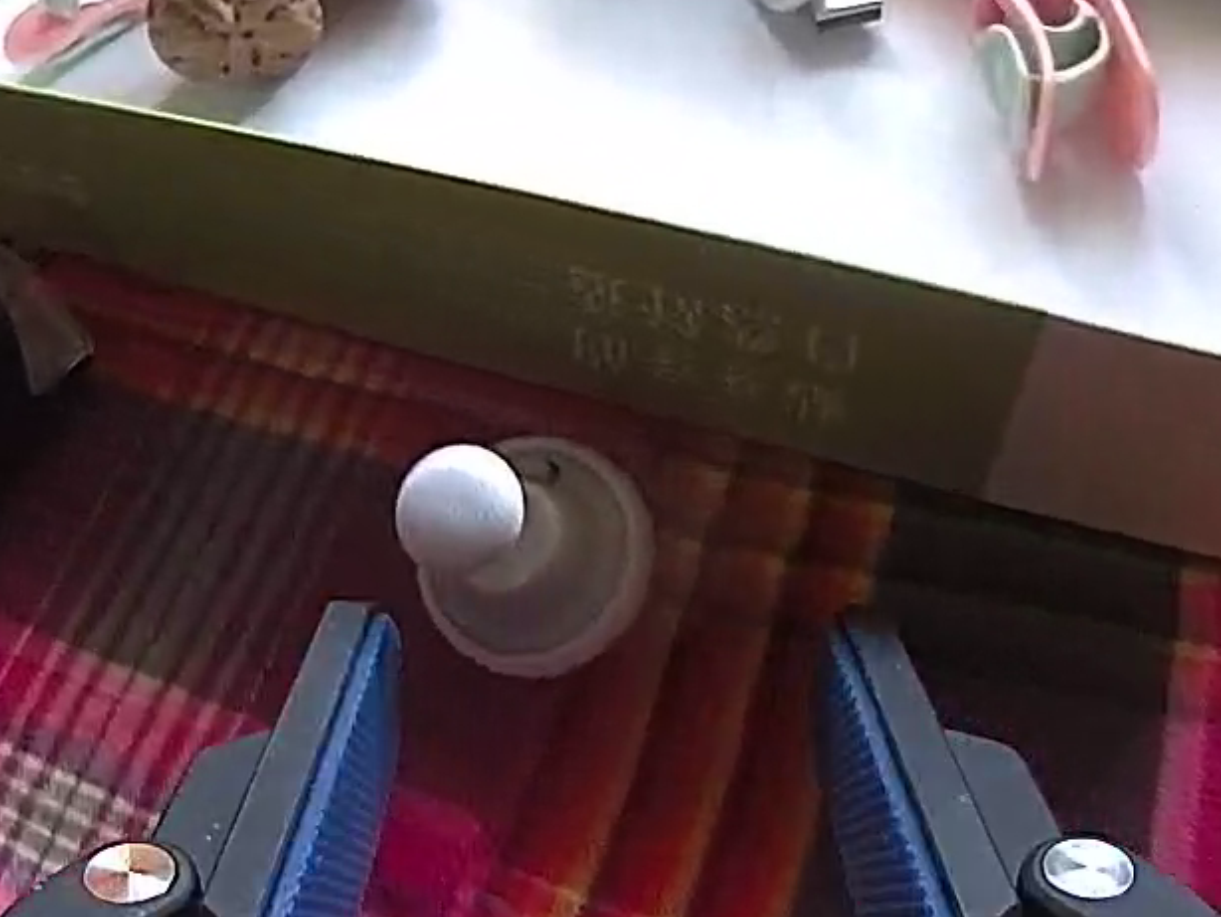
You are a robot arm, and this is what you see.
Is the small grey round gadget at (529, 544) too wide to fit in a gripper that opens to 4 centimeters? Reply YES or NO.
NO.

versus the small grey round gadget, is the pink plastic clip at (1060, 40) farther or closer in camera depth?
farther

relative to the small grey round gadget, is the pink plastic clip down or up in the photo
up

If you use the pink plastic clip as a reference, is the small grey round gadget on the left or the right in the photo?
left

